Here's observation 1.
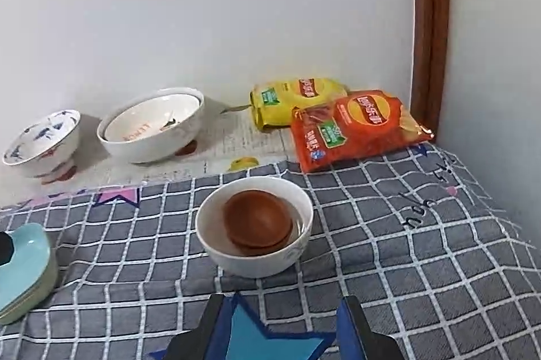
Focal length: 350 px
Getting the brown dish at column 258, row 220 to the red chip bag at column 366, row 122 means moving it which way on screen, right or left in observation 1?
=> right
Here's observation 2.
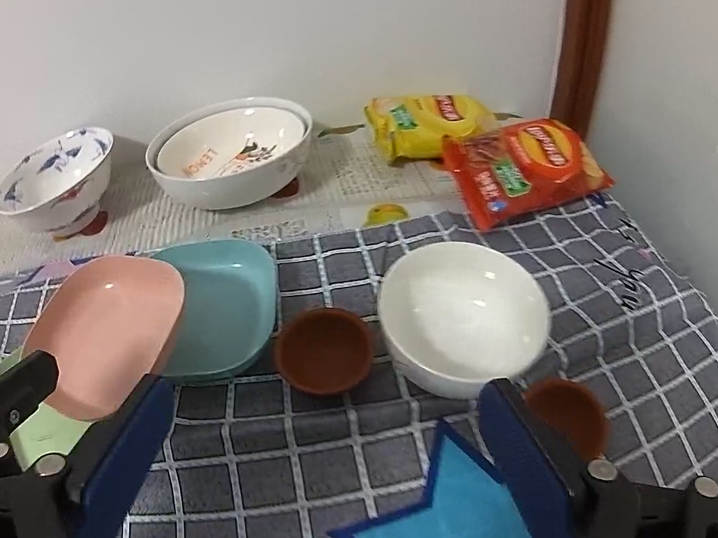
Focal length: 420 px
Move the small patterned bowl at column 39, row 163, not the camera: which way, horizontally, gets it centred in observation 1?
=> right
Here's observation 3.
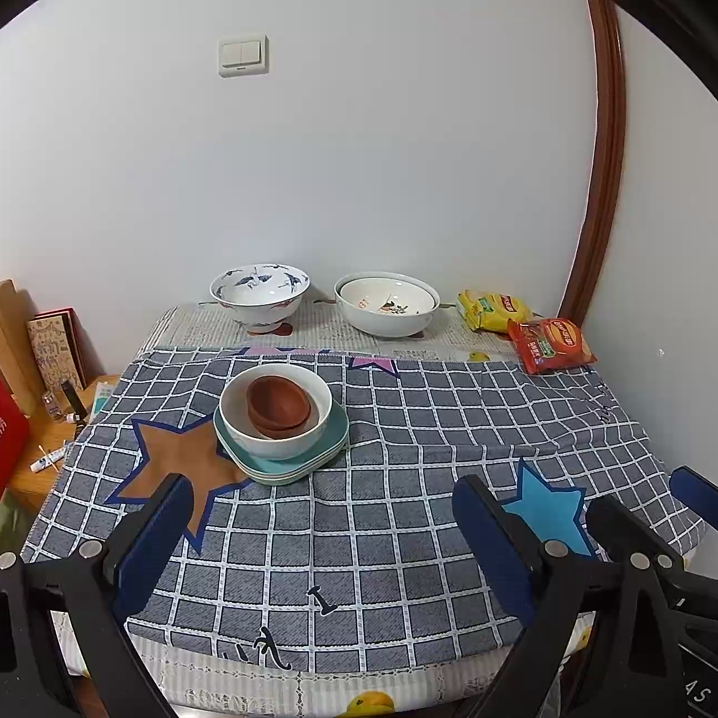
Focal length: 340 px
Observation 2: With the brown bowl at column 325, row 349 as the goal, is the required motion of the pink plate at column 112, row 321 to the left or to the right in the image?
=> right
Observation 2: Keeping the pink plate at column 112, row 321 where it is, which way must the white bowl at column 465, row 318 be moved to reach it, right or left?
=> left
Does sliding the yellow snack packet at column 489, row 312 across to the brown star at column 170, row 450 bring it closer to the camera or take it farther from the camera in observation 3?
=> closer
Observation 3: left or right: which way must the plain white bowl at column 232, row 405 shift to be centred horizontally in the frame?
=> right
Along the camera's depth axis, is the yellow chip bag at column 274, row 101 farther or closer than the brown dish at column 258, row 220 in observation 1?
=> farther
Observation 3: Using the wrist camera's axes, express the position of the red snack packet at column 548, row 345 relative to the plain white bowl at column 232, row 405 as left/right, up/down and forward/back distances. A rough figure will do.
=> 51 cm right, 9 cm up, 15 cm forward
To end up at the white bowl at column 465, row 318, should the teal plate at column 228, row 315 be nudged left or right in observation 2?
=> right
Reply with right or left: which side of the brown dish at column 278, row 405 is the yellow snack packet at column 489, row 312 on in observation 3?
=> right
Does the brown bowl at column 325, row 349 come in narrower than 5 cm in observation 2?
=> no
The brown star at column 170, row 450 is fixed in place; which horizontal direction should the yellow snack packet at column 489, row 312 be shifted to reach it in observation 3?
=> left
